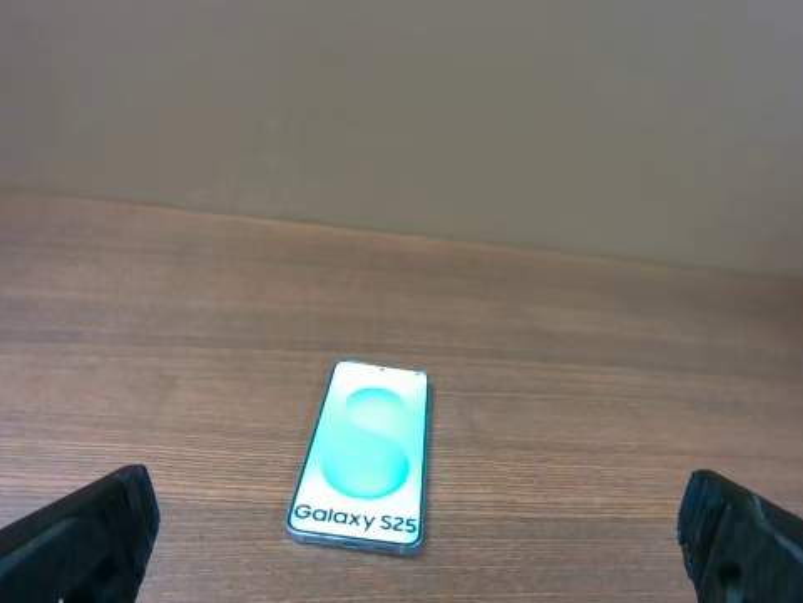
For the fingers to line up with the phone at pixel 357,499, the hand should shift 37 mm to the left.
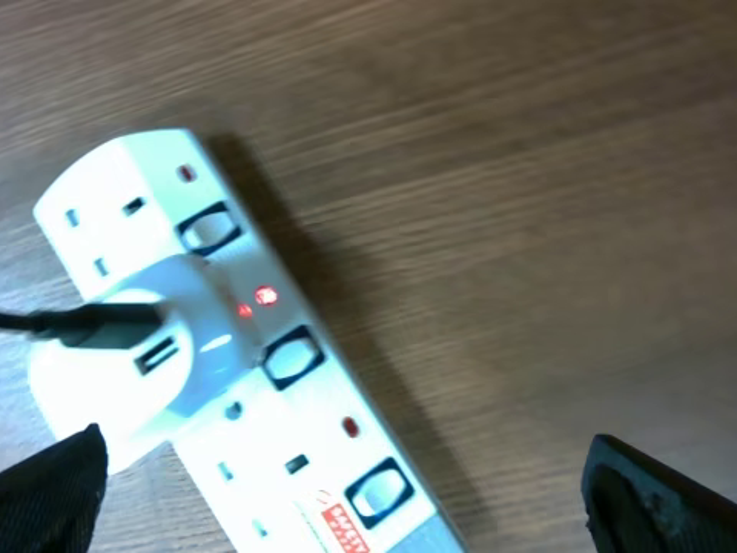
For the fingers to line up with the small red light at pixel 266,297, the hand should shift 28 mm to the left.
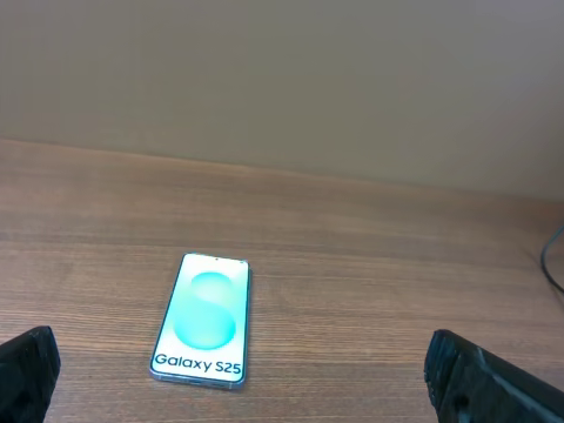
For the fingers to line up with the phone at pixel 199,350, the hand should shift 37 mm to the left.
